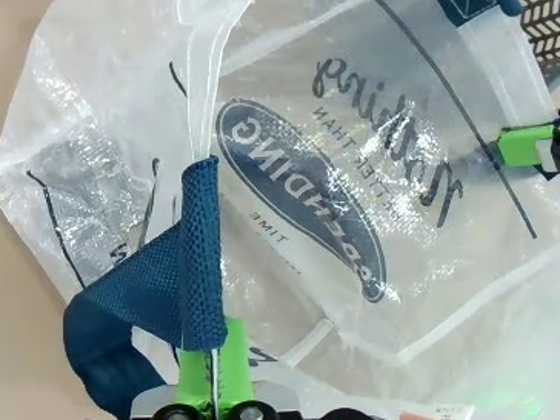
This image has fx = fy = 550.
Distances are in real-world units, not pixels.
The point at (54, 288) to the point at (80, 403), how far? 8.3 cm
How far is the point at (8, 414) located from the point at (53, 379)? 4.1 cm
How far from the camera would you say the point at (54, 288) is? 35.1 cm
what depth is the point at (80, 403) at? 35.2 cm
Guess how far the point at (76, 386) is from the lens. 35.2 cm
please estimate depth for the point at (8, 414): 32.6 cm
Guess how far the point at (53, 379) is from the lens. 34.5 cm
